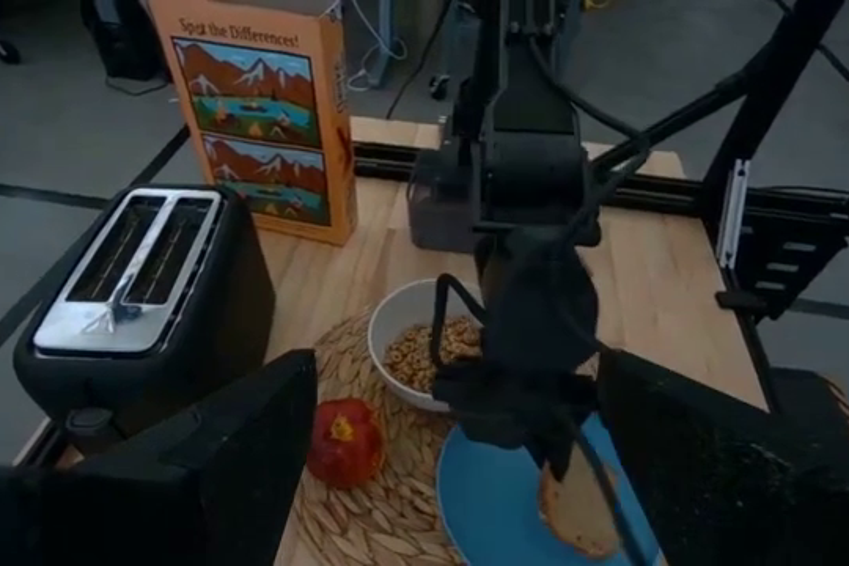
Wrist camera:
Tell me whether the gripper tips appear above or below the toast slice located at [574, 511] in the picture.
Above
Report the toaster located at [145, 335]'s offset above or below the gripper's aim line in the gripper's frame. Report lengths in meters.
Down: 0.108 m
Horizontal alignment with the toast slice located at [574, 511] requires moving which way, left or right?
Right
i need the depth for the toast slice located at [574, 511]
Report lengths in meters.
Approximately 0.429 m
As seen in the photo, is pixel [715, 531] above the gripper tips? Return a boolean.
False
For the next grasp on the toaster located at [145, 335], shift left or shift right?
Left
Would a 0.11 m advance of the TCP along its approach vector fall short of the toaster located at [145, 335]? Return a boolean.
True
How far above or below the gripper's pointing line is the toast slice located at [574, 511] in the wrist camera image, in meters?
Down: 0.269 m
